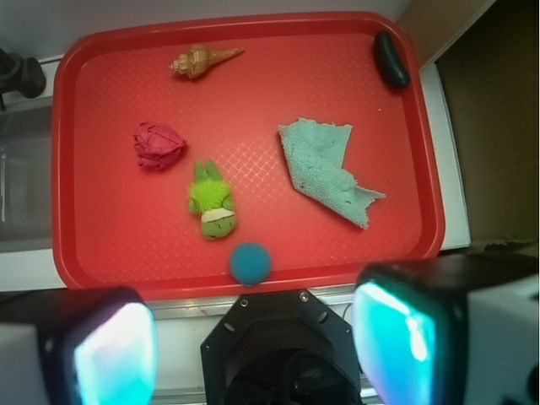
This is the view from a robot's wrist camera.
Work out how far the shell is from the camera's viewpoint.
Maybe 30.2 cm.

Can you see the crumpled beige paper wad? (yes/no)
no

Locate a blue cloth and estimate the distance from the camera (centimetres).
(325, 169), 28.7 cm

How wide is the blue ball from the gripper's point of view?
4.1 cm or so.

